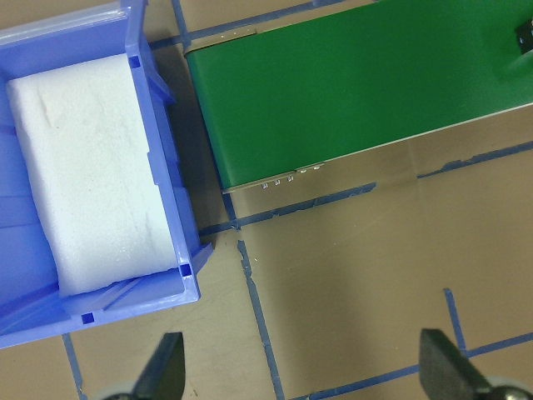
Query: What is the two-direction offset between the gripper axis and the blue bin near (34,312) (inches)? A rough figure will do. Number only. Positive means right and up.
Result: -10, -3
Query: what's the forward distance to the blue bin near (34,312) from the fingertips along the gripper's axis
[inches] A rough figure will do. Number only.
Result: 9
